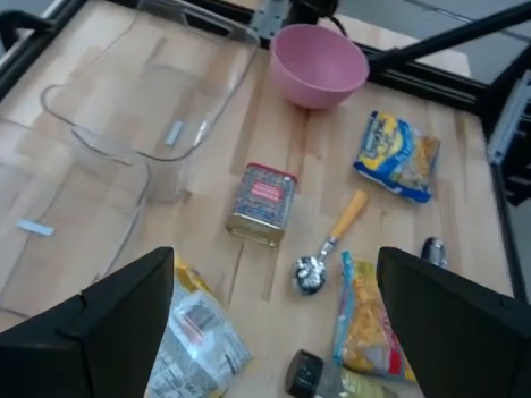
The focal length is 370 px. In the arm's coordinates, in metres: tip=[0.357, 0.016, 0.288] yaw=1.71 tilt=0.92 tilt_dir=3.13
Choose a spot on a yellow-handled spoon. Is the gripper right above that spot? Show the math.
Yellow-handled spoon: at (311, 274)
Where the gripper would land: (204, 369)
Gap right in the image ≈ 0.118 m
Gap up in the image ≈ 0.104 m
Image right, in the arm's axes = (cos(yaw), sin(yaw)) = (cos(1.71), sin(1.71)) = (-0.139, 0.990)
Image up, in the arm's axes = (-sin(yaw), cos(yaw)) = (-0.990, -0.139)
Move = gap right * image right + gap up * image up = 0.118 * (-0.139, 0.990) + 0.104 * (-0.990, -0.139) = (-0.119, 0.102) m
New position = tip + move = (0.357, 0.016) + (-0.119, 0.102) = (0.238, 0.118) m
Length of the move = sqrt((-0.119)^2 + 0.102^2) = 0.157 m
Lined up (within 0.02 m)? 0.157 >= 0.02, so no
